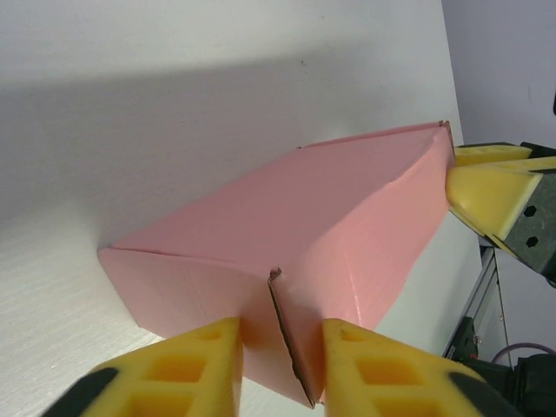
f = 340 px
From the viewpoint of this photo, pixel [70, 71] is fourteen centimetres away.
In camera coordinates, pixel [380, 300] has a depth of twelve centimetres.
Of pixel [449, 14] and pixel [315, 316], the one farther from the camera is pixel [449, 14].
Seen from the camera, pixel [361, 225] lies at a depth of eleven centimetres.
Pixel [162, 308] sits twelve centimetres from the camera.
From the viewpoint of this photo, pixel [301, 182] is fifteen centimetres away.
